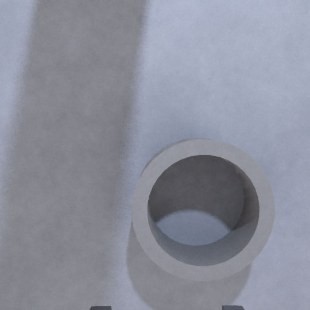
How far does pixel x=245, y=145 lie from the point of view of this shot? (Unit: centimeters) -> Around 30.9 cm
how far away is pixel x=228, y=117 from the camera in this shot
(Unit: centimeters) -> Around 30.8 cm
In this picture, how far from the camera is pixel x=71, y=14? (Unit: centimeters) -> Around 30.4 cm
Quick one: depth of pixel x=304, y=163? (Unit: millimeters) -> Around 310 mm
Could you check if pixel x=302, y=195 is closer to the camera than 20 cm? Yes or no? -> No
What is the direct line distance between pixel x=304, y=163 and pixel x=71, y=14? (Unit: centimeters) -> Around 21.6 cm
